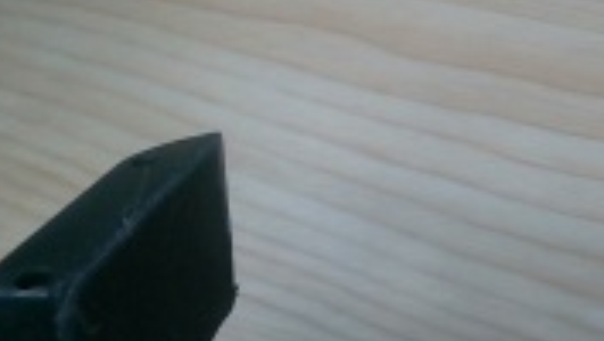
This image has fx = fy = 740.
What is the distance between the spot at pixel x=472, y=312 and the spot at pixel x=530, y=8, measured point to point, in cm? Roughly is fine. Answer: 8cm.
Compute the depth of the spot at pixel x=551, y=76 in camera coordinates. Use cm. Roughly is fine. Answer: 16cm.
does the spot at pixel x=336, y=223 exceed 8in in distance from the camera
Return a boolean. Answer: False
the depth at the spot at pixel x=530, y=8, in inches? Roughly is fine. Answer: 7in.
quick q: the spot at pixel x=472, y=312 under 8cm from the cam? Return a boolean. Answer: False
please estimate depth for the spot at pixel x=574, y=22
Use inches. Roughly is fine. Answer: 6in.
